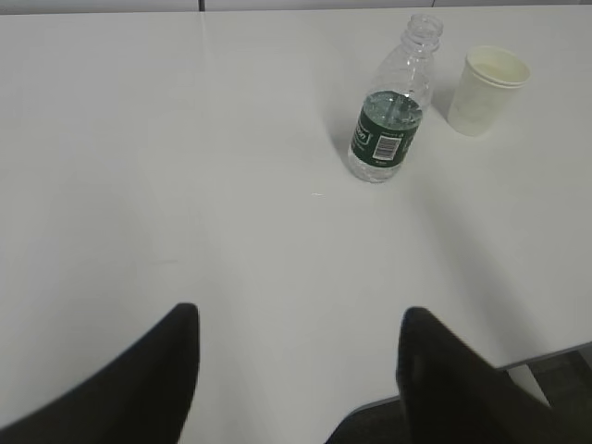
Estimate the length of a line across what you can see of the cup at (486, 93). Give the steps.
Real span: about 5.8 cm
Endpoints: (462, 74), (504, 108)
Span in the image = sqrt((504 - 462)^2 + (108 - 74)^2) = 54 px
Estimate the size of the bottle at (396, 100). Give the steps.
Real span: about 15.4 cm
Endpoints: (362, 178), (434, 18)
Span in the image = sqrt((434 - 362)^2 + (178 - 18)^2) = 175 px
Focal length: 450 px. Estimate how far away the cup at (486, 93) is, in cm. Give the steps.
Depth = focal length * real span / span in the image = 450 * 5.8 / 54 = 48.3 cm
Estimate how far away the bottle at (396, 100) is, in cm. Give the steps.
Depth = focal length * real span / span in the image = 450 * 15.4 / 175 = 39.6 cm
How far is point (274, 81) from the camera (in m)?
0.55
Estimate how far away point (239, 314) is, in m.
0.36
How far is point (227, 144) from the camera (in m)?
0.48
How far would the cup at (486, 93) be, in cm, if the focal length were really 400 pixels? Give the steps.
Depth = focal length * real span / span in the image = 400 * 5.8 / 54 = 43.0 cm
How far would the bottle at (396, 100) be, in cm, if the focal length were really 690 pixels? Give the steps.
Depth = focal length * real span / span in the image = 690 * 15.4 / 175 = 60.7 cm
